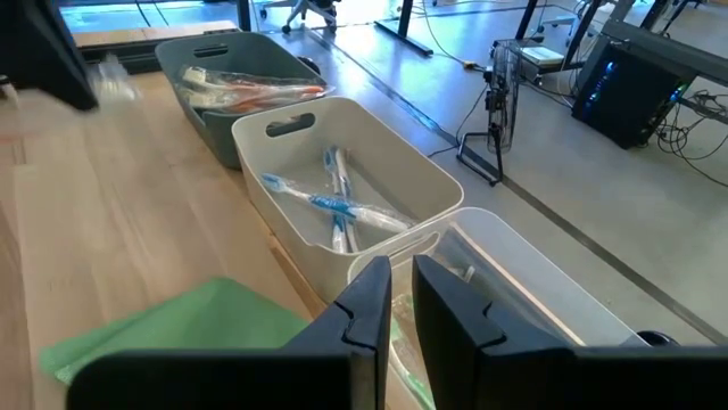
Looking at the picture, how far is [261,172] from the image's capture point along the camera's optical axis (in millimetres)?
384

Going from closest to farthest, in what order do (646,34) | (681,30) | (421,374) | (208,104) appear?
(421,374) < (208,104) < (646,34) < (681,30)

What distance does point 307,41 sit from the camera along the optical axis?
2900mm

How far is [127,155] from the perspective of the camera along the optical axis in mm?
406

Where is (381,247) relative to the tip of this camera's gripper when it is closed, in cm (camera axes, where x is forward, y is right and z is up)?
(13.6, -0.4, -1.0)

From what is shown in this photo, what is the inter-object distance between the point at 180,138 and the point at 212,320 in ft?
0.882

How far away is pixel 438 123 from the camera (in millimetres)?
2210

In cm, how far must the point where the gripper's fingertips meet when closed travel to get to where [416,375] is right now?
17.2

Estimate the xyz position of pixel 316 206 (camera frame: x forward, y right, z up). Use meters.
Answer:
(0.360, -0.053, -0.002)

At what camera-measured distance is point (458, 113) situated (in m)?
2.333

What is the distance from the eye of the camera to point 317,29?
3133 mm

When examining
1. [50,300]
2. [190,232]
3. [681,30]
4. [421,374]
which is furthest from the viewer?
[681,30]

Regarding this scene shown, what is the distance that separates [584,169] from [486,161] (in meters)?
0.615

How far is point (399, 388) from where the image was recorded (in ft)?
0.821

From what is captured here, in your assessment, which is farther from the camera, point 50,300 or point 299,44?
point 299,44

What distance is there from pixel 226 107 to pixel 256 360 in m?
0.462

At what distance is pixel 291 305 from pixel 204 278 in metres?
0.078

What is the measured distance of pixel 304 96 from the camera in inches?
15.96

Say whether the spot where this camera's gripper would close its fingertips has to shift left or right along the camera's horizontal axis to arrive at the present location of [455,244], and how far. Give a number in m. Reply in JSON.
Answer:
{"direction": "right", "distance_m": 0.058}

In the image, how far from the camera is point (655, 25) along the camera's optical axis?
8.991 ft

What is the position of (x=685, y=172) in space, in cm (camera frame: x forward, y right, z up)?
(219.7, 189.7, 19.2)

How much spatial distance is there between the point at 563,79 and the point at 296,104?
311.7 centimetres

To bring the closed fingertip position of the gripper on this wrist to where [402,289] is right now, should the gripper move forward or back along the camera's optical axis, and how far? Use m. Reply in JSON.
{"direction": "forward", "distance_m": 0.191}

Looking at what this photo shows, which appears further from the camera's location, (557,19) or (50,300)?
(557,19)

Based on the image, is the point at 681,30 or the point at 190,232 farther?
the point at 681,30

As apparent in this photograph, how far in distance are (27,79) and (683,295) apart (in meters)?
1.994

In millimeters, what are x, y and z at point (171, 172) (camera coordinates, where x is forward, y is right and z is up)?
(396, -217, 34)
